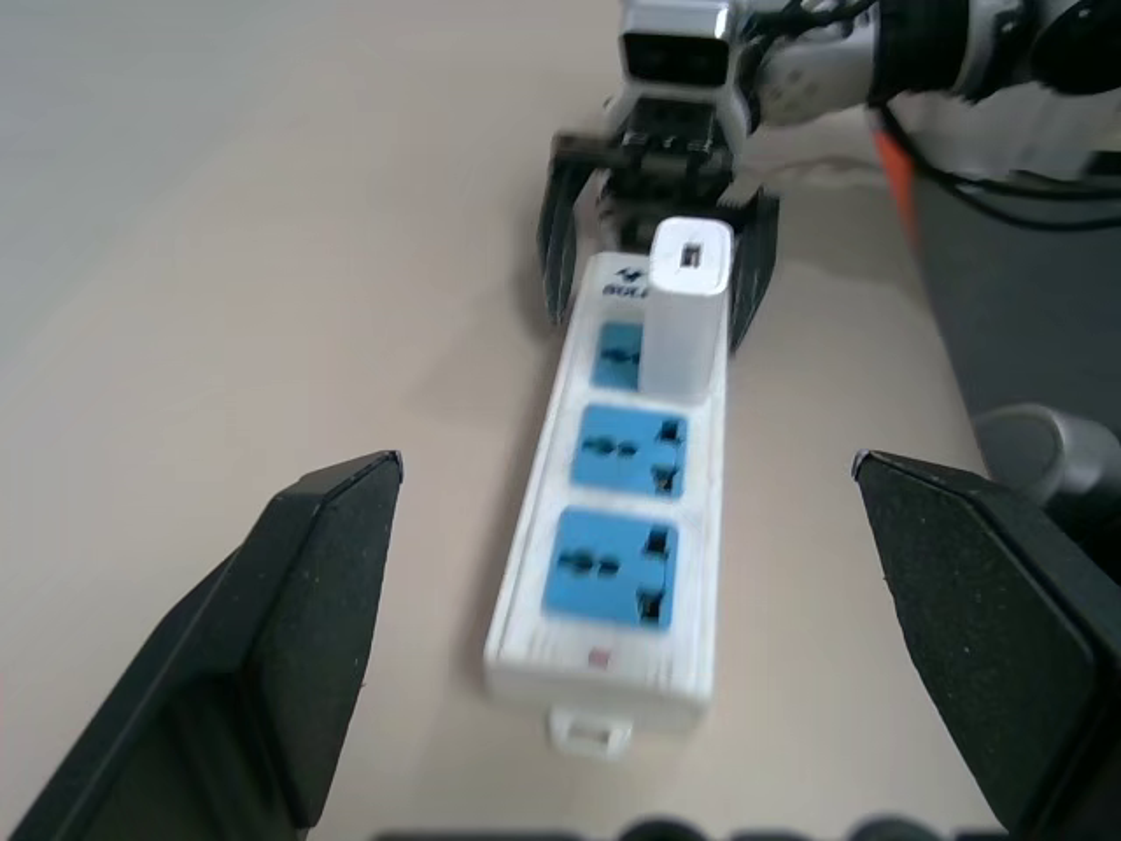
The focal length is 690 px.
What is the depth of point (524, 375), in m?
0.27
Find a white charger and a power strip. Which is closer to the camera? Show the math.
White charger: at (690, 254), depth: about 20.3 cm
Power strip: at (601, 638), depth: about 17.5 cm
Depths: 17.5 < 20.3
Closer: power strip
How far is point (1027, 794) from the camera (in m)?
0.07
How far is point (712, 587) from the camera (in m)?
0.18
